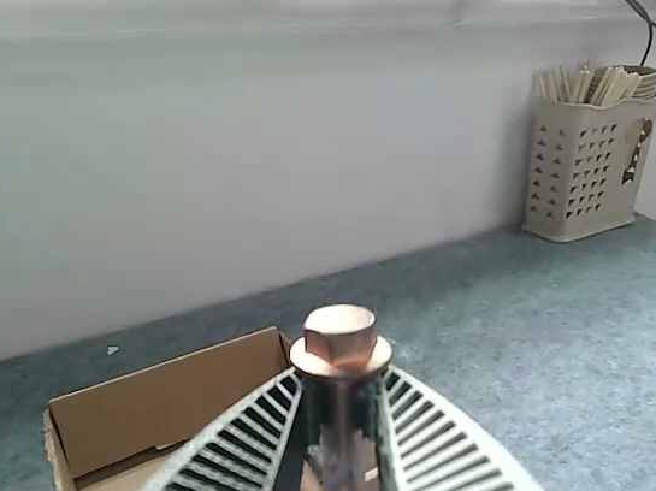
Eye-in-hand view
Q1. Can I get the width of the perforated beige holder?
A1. approximately 0.134 meters

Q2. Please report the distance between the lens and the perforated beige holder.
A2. approximately 0.579 meters

